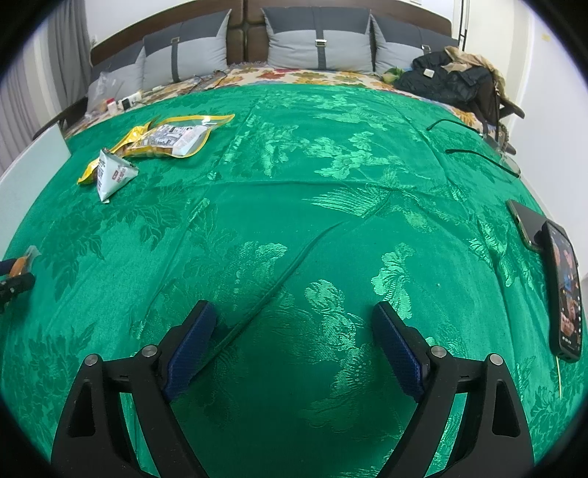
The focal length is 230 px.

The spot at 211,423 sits 8cm from the camera.
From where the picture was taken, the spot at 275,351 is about 11cm away.
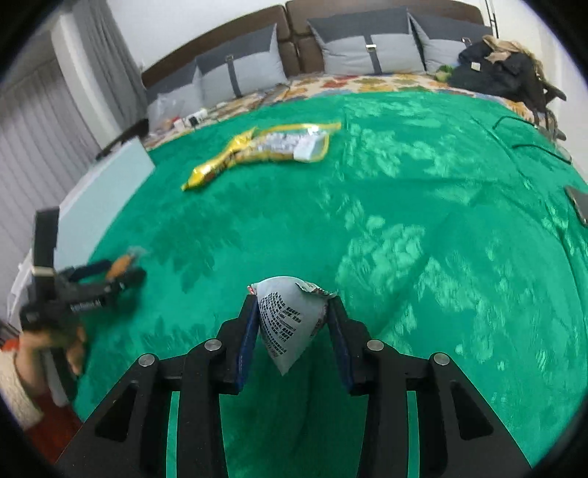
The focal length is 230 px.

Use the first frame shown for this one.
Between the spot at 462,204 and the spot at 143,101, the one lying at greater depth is the spot at 143,101.
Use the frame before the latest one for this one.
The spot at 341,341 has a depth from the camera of 11cm.
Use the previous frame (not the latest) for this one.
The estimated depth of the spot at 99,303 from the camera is 12cm.
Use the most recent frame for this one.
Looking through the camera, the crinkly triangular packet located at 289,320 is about 10cm away.
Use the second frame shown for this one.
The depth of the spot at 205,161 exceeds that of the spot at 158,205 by 5cm.
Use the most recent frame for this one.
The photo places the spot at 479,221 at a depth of 15cm.
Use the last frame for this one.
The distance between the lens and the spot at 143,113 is 142cm.
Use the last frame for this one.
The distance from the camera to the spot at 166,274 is 21cm.
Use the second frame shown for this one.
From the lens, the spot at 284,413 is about 11cm away.
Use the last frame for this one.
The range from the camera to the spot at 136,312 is 19cm.
